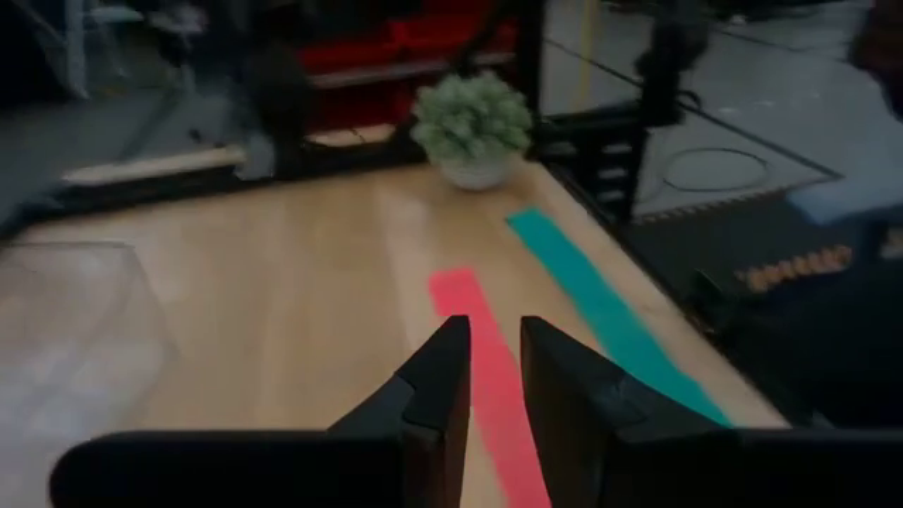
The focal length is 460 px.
The strip seen at [622, 333] lies to the gripper's right.
Projected onto the approach axis, the distance from the fingertips to the strip seen at [622, 333] comes to 24.9 centimeters.
